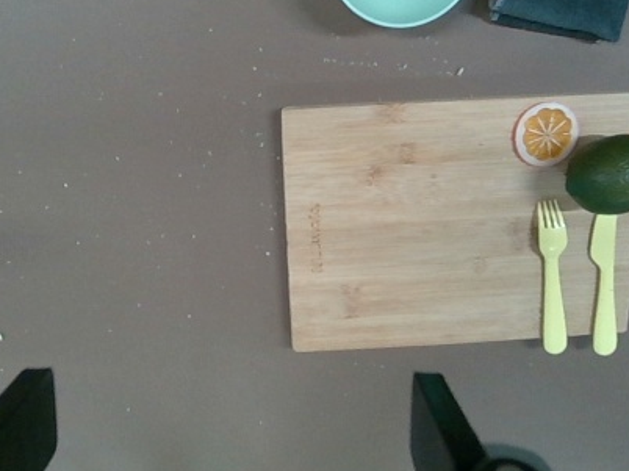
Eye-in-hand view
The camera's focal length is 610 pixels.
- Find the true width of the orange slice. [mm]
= 57
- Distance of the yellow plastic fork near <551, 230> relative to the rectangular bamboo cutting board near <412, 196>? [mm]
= 131
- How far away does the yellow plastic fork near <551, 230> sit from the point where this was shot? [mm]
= 549
